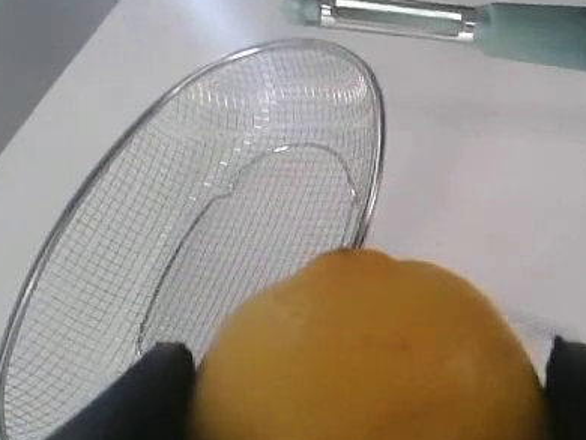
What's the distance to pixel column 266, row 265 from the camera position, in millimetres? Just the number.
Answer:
461
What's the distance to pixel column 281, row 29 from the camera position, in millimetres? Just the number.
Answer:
613
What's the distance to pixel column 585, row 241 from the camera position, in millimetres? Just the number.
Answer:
386
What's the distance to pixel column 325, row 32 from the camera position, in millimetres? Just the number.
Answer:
593
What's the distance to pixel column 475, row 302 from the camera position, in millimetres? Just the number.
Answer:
109
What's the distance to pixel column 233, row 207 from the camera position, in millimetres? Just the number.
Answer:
501
